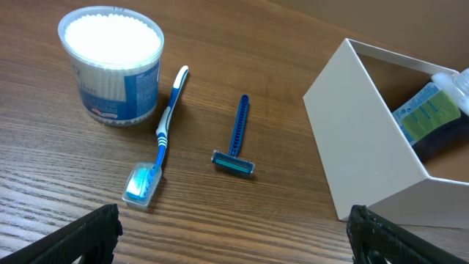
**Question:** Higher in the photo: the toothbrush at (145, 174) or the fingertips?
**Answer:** the toothbrush at (145, 174)

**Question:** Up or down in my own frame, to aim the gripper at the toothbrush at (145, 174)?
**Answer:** down

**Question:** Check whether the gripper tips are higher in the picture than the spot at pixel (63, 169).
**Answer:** no

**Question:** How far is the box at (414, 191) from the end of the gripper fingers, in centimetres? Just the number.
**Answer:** 16.9

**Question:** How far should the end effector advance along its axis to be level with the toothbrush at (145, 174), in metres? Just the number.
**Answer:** 0.096

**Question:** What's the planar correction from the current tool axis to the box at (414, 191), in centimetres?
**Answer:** 14.2 right; 5.2 down

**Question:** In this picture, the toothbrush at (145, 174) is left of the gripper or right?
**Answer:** left

